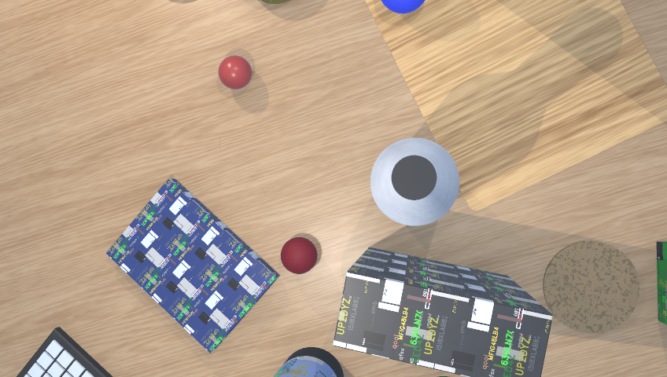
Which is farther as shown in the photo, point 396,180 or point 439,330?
point 439,330

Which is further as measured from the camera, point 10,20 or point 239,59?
point 10,20

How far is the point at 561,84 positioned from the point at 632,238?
189 millimetres

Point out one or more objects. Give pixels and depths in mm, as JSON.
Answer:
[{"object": "bottle", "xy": [414, 181], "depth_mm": 393}, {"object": "coaster", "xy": [591, 287], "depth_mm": 659}, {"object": "book", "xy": [192, 265], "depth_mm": 707}, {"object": "ball", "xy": [234, 72], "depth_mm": 683}]

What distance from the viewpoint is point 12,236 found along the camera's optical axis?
2.499 feet

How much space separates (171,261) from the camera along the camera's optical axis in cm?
71.0

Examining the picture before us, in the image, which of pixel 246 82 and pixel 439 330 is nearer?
pixel 439 330

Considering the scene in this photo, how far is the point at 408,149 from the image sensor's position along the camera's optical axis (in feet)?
1.577

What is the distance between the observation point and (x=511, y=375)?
45.4 cm

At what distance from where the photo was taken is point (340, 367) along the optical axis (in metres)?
0.699

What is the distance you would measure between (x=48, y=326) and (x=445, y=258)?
0.507 m

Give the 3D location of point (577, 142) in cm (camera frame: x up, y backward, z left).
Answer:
(5.2, -66.6, -27.5)

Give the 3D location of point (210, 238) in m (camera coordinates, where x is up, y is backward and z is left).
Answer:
(-0.059, -0.704, 0.146)

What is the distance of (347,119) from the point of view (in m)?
0.704

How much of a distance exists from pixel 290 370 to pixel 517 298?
0.248m

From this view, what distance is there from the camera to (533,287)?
672mm

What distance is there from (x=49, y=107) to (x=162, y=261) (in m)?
0.252

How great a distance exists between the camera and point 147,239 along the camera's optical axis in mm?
715
